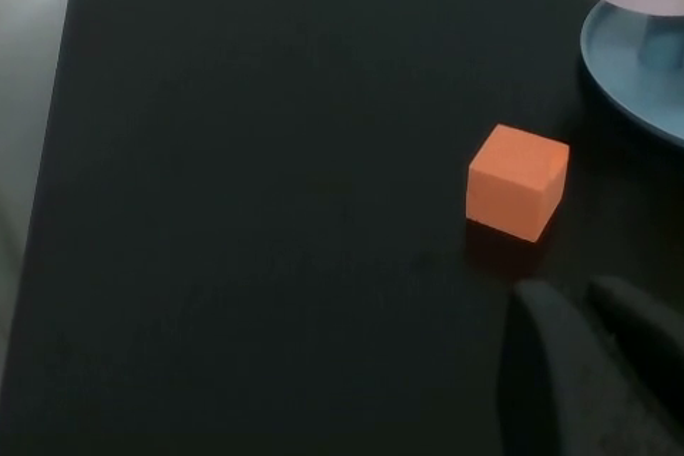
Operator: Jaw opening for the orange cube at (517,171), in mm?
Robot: Around 51 mm across.
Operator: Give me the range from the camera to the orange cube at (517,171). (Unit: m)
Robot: Approximately 0.441 m.
